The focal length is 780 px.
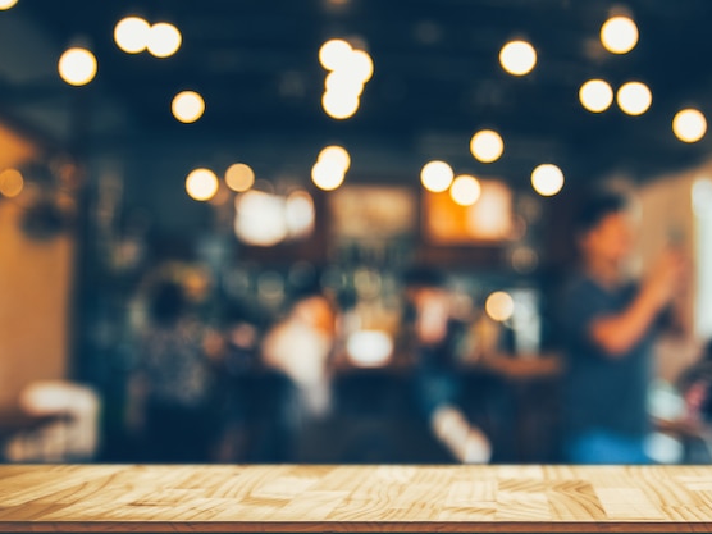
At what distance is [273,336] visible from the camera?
5064 millimetres

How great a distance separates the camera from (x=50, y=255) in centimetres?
656

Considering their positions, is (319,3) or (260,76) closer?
(319,3)

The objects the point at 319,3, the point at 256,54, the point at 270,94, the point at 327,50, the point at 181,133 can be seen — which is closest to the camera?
the point at 327,50

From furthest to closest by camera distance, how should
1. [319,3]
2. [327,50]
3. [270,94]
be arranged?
1. [270,94]
2. [319,3]
3. [327,50]

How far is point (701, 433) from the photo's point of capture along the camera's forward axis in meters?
5.11

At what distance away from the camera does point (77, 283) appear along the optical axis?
7.11m

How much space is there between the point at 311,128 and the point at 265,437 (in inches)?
195

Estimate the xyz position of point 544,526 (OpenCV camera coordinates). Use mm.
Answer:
(363, 500, 1504)

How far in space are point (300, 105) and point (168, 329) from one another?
166 inches

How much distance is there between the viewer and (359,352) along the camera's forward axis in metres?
7.01

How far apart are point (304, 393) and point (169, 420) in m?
0.84

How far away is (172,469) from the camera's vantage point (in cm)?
205

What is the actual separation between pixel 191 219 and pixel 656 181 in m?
5.61

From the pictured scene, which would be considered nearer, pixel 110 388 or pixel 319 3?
pixel 319 3

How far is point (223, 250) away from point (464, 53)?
3.99m

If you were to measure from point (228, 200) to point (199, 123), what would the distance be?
112cm

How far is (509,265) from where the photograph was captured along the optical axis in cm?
853

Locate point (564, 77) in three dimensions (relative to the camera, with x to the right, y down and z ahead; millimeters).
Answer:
(1783, -1624, 6701)

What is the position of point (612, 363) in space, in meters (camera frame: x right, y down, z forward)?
(0.99, 0.37, 3.00)

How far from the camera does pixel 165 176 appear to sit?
9.49m

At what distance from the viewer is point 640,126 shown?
332 inches

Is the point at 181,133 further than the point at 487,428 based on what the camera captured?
Yes
